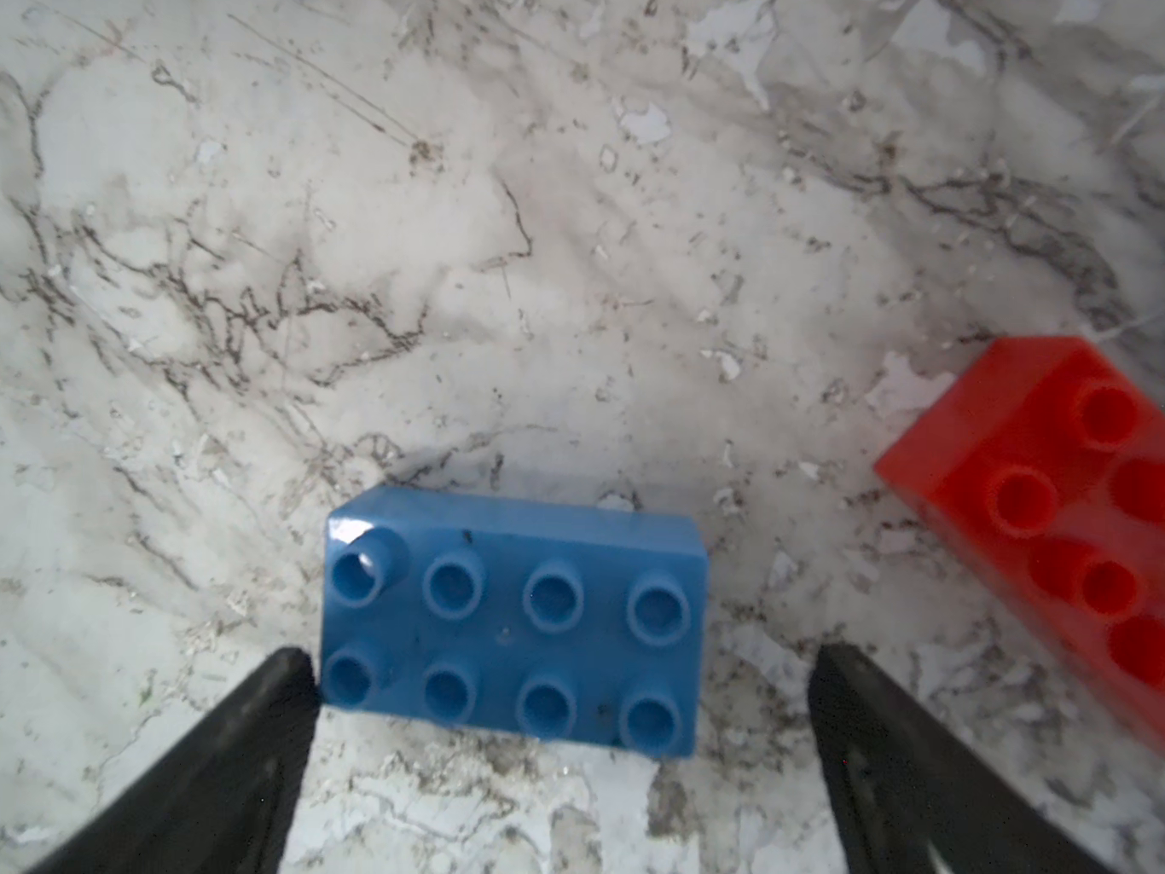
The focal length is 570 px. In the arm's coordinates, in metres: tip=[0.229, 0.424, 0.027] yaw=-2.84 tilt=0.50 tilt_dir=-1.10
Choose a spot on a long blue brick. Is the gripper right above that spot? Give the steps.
Long blue brick: pixel (514, 621)
Where the gripper would land: (553, 686)
Error right in the picture ≈ -0.006 m
Error up in the picture ≈ 0.012 m
Picture right, in the arm's axes = (cos(yaw), sin(yaw)) = (cos(-2.84), sin(-2.84)) = (-0.955, -0.297)
Picture up, in the arm's axes = (-sin(yaw), cos(yaw)) = (0.297, -0.955)
Move = error right × picture right + error up × picture up = -0.006 × (-0.955, -0.297) + 0.012 × (0.297, -0.955) = (0.009, -0.010) m
New position = tip + move = (0.229, 0.424) + (0.009, -0.010) = (0.238, 0.414) m
Length of the move = √(0.009² + (-0.010)²) = 0.013 m
Lined up (within 0.02 m)? 0.013 < 0.02, so yes
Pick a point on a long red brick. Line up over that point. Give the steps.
Long red brick: pixel (1144, 570)
Where the gripper would land: (553, 686)
Error right in the picture ≈ 0.089 m
Error up in the picture ≈ 0.021 m
Picture right, in the arm's axes = (cos(yaw), sin(yaw)) = (cos(-2.84), sin(-2.84)) = (-0.955, -0.297)
Picture up, in the arm's axes = (-sin(yaw), cos(yaw)) = (0.297, -0.955)
Move = error right × picture right + error up × picture up = 0.089 × (-0.955, -0.297) + 0.021 × (0.297, -0.955) = (-0.079, -0.046) m
New position = tip + move = (0.229, 0.424) + (-0.079, -0.046) = (0.150, 0.378) m
Length of the move = √((-0.079)² + (-0.046)²) = 0.091 m
Already lined up (within 0.02 m)? 0.091 ≥ 0.02, so no
